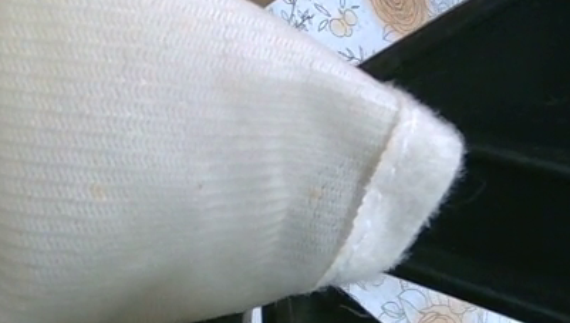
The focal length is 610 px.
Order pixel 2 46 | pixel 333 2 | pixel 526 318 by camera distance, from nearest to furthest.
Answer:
pixel 2 46
pixel 526 318
pixel 333 2

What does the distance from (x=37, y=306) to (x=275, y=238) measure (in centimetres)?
2.9

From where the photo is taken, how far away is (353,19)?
286 millimetres

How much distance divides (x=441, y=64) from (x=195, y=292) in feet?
0.173

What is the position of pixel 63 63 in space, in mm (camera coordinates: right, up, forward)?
(-25, 11, 67)

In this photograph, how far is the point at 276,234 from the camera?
0.237 ft

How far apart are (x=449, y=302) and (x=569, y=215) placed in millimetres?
197

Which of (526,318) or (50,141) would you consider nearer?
(50,141)

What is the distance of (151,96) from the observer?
0.221 ft

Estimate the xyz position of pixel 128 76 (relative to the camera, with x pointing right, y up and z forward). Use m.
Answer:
(-0.017, 0.009, 0.068)

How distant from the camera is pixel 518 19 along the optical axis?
9.4cm

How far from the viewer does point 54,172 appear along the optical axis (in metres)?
0.067

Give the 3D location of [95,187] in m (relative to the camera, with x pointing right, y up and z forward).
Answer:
(-0.021, -0.003, 0.068)

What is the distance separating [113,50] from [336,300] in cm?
4.8

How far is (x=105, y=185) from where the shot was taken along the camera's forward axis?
0.223 feet

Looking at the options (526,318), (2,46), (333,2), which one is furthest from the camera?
(333,2)

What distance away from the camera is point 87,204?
0.223 feet

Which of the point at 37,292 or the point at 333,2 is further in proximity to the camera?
the point at 333,2

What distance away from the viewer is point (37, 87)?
0.219ft

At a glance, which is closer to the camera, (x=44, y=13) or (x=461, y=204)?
(x=44, y=13)

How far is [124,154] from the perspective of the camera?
6.8 centimetres
